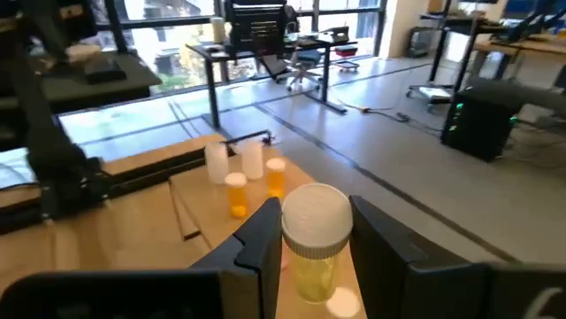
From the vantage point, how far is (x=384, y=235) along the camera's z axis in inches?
2.89

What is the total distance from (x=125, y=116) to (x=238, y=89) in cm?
143.3

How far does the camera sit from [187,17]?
3501 millimetres

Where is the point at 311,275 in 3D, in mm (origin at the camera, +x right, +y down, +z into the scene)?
(8, 42, 103)

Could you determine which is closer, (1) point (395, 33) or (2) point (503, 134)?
(2) point (503, 134)

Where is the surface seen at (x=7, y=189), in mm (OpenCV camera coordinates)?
(-662, 70, 666)

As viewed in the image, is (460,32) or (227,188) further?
(460,32)

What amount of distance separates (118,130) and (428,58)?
5.405 metres

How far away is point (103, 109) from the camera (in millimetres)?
3208

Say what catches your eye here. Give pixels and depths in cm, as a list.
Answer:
- white cap (313, 244): 8.8 cm

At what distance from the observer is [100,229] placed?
1.873 feet

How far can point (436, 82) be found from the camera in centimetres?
373.7

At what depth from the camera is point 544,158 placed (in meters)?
2.508

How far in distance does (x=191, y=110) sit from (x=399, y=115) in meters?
2.336

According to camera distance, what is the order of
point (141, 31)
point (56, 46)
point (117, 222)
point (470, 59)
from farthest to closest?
point (141, 31)
point (470, 59)
point (117, 222)
point (56, 46)

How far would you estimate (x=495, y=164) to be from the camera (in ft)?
7.891

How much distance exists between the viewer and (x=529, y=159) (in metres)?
2.488

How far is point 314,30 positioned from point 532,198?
3.572 metres
